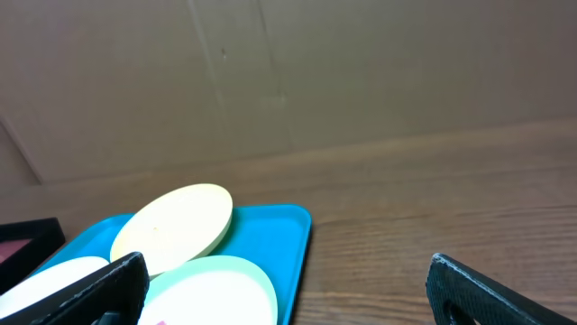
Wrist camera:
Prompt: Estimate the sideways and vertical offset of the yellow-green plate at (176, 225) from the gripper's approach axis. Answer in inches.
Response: The gripper should go 7.0 in left and 8.6 in down.

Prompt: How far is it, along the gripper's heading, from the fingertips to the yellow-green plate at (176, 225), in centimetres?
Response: It's 31.2 cm.

